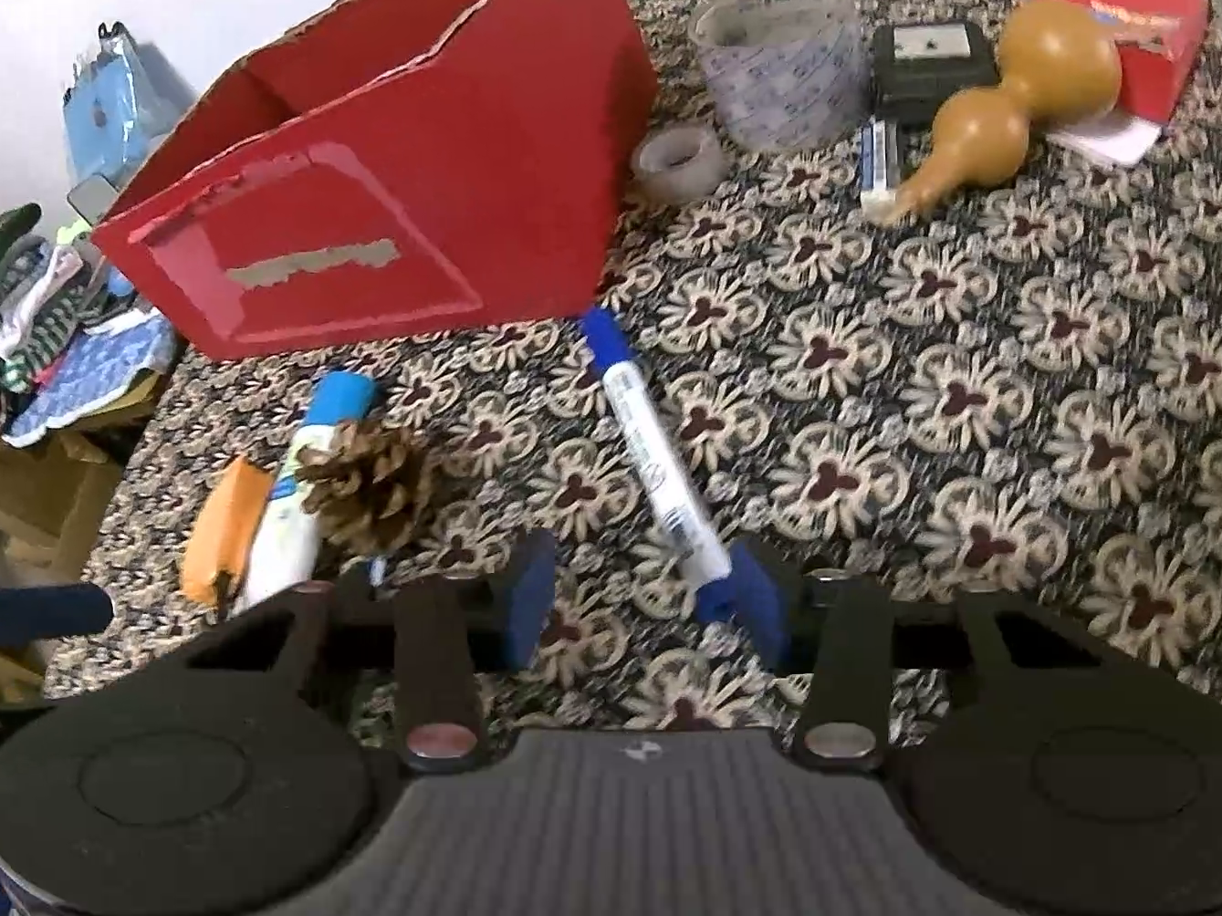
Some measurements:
If something is placed just left of the gourd in the picture, is it on the side of the gourd that faces the large tape roll seen at column 776, row 59?
Answer:
yes
Nudge the small tape roll seen at column 680, row 164 a little leftward in the picture: are the gourd and the small tape roll seen at column 680, row 164 then further apart or closer together?
Answer:
further apart
If this photo were rotated 90 degrees counterclockwise, would the small red box seen at column 1127, row 23 end up nearer the top or bottom?
Answer:
top
Suppose I mirror this picture across its vertical axis. Would the pine cone then appear on the right or left?
Answer:
right
To keep the pine cone in view, which half of the photo should you cover, the left or right?
Answer:
right
